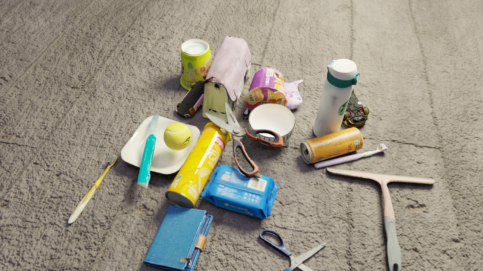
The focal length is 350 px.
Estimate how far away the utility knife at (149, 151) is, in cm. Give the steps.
Edge pixels: (156, 114), (142, 187)
Physical size across the view ≈ 17.9 cm
Apparent size = √((156 − 142)² + (187 − 114)²) = 74 px
Depth = focal length × physical size ÷ apparent size = 350 × 17.9 ÷ 74 = 84.7 cm
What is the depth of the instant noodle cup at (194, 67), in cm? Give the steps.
Edge pixels: (190, 39), (189, 89)
Physical size across the view ≈ 14.7 cm
Apparent size = √((190 − 189)² + (89 − 39)²) = 50 px
Depth = focal length × physical size ÷ apparent size = 350 × 14.7 ÷ 50 = 102.9 cm
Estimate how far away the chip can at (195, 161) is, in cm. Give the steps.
Edge pixels: (219, 127), (175, 205)
Physical size across the view ≈ 20.8 cm
Apparent size = √((219 − 175)² + (205 − 127)²) = 90 px
Depth = focal length × physical size ÷ apparent size = 350 × 20.8 ÷ 90 = 80.9 cm
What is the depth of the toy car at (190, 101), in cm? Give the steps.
Edge pixels: (204, 81), (178, 114)
Physical size across the view ≈ 11.8 cm
Apparent size = √((204 − 178)² + (114 − 81)²) = 42 px
Depth = focal length × physical size ÷ apparent size = 350 × 11.8 ÷ 42 = 98.3 cm
